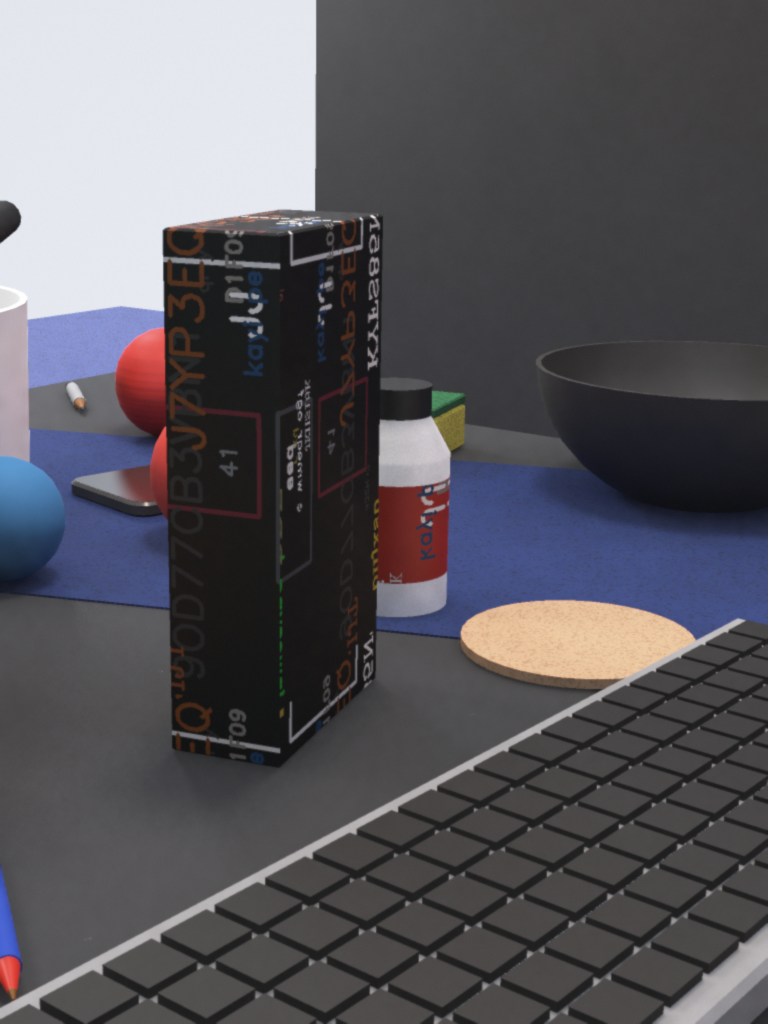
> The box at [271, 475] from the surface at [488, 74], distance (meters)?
0.899 metres.
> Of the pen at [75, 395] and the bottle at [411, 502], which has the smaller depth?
The bottle.
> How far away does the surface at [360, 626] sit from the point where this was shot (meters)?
0.594 metres.
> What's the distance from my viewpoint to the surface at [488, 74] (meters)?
1.327 metres.
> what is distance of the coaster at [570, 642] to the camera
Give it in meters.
0.646 metres.
